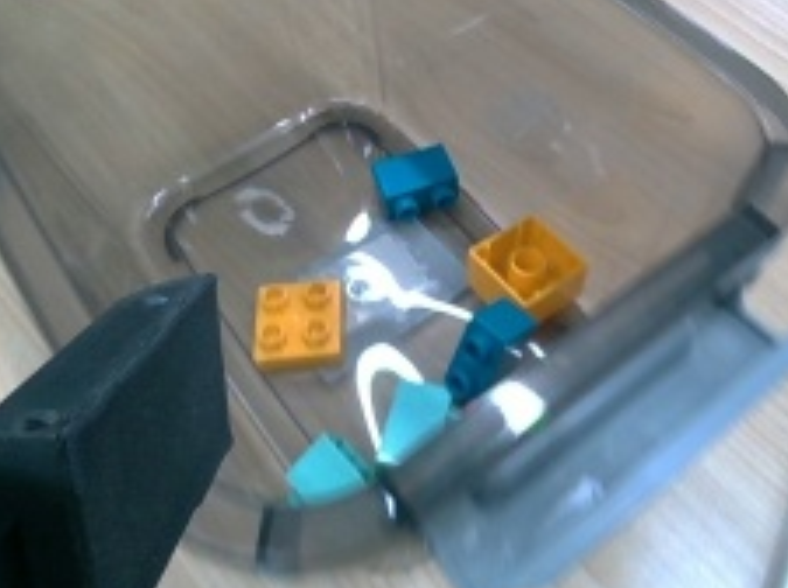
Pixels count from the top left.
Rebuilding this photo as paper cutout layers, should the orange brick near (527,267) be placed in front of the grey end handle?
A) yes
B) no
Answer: B
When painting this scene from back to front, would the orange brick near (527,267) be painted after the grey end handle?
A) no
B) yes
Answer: A
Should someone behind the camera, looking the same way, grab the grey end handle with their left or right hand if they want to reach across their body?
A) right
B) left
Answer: B
